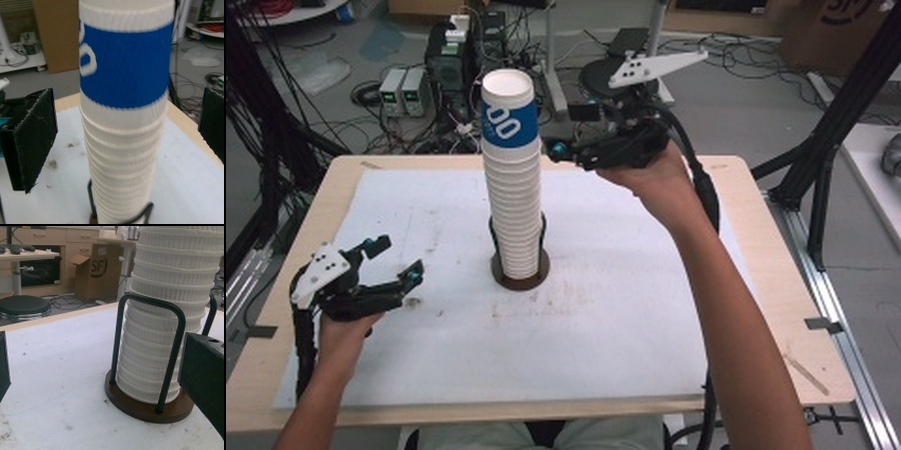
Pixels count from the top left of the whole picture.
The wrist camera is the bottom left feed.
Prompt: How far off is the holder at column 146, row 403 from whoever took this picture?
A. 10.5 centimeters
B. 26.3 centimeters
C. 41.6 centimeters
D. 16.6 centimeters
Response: B

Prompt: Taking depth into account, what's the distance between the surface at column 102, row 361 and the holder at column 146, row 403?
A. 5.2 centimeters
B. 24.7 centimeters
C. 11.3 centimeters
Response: C

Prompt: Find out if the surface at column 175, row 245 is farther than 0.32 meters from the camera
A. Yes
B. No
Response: B

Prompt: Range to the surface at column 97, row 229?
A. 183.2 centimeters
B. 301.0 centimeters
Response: B

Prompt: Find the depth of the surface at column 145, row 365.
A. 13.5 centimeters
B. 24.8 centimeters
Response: B

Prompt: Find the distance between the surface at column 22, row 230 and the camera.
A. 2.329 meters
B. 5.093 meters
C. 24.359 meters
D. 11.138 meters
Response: A

